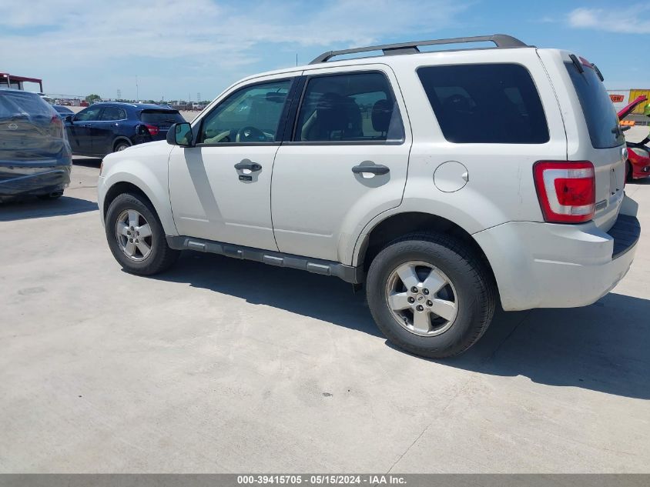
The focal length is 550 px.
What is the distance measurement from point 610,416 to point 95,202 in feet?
29.1

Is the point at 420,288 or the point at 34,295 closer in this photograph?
the point at 420,288

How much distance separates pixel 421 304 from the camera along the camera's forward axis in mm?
3638

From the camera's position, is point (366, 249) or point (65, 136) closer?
point (366, 249)

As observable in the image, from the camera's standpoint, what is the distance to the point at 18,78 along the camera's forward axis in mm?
24151

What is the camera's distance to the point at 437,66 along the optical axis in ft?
11.7

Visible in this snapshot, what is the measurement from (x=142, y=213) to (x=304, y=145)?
196cm

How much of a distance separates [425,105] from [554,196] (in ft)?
3.34

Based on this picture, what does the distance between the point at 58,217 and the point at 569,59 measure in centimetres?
747

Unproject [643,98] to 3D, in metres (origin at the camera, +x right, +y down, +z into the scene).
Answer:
(7.85, -3.59, 13.49)

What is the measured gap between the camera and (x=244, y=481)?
8.28ft

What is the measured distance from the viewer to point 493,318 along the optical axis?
14.5 feet

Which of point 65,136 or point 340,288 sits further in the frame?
point 65,136

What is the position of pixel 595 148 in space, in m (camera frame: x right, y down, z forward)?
(1.59, -0.56, 3.22)

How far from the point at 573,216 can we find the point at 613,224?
81 cm

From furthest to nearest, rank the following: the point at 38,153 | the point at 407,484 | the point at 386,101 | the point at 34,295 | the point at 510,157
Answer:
the point at 38,153 > the point at 34,295 > the point at 386,101 > the point at 510,157 > the point at 407,484

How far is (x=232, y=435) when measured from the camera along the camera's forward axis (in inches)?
112

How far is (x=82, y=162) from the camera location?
615 inches

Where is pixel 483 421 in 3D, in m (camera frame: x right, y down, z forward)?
(0.86, 0.97, 2.98)

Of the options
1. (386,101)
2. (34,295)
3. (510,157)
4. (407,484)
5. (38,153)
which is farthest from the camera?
(38,153)

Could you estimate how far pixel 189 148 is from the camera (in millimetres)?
4790

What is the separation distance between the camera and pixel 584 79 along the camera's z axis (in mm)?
3438

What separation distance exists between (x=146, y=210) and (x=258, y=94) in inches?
62.5
